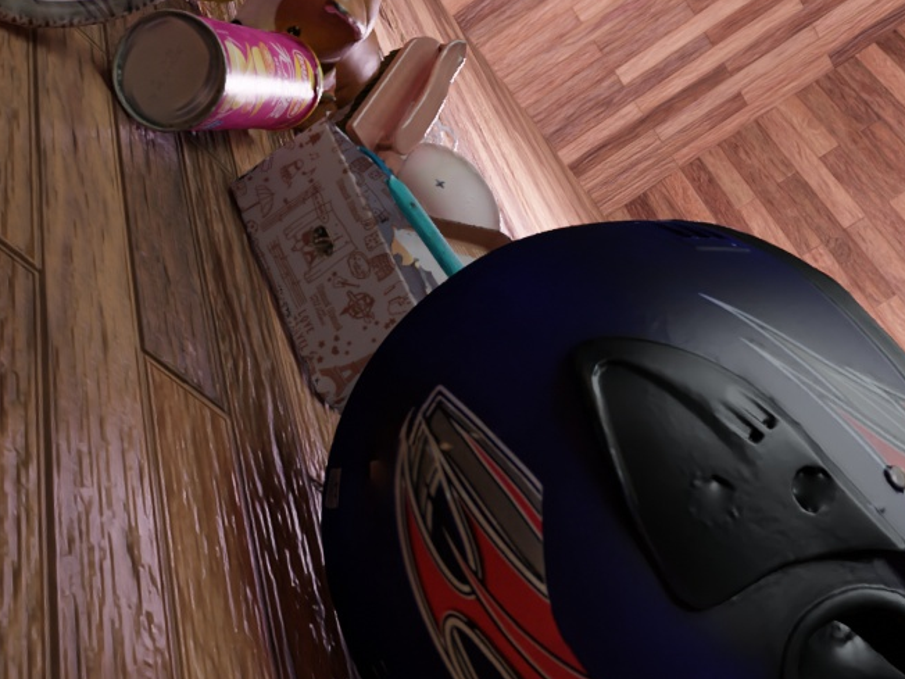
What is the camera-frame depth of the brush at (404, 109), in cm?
106.5
